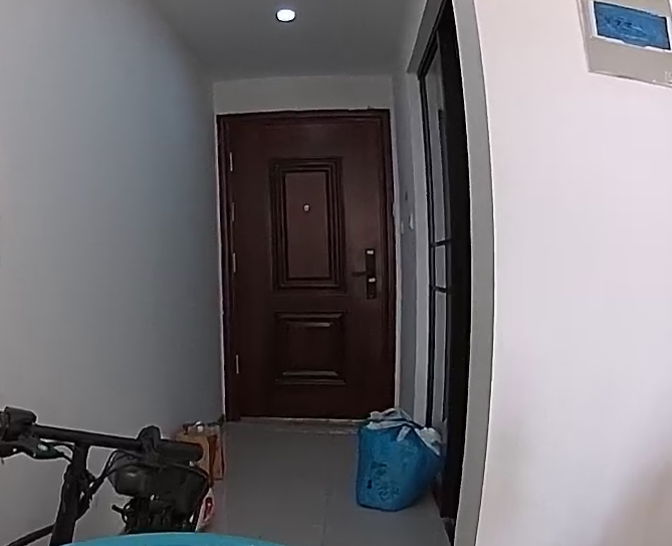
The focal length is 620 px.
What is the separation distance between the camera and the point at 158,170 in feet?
9.312

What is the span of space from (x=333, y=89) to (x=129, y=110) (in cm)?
207.6

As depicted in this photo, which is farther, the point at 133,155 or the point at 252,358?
the point at 252,358

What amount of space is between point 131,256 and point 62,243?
632mm

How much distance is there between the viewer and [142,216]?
258.7 centimetres

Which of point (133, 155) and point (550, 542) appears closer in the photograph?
point (550, 542)

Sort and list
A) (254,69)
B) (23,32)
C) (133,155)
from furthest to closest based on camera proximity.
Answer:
(254,69) > (133,155) > (23,32)

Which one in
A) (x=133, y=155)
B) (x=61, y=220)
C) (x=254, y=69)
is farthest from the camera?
(x=254, y=69)

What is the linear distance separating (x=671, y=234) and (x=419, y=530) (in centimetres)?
161.1

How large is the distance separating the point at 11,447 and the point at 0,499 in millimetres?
746

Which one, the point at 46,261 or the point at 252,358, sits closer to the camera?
the point at 46,261

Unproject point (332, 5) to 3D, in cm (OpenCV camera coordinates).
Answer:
(4.8, -140.0, 303.2)

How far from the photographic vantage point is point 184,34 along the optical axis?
10.967 ft

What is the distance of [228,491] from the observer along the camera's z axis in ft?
9.428

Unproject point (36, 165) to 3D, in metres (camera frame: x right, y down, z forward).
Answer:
(-0.839, -0.345, 1.633)

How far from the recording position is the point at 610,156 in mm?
1568

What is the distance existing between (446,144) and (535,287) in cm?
125.4

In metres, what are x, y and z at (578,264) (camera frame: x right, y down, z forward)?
(0.650, -0.048, 1.575)

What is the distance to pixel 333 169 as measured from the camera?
4.263 metres

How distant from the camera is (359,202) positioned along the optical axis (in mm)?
4262

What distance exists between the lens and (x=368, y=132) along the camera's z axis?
13.953 ft

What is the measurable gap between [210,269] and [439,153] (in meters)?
1.695

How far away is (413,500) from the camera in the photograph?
8.949ft
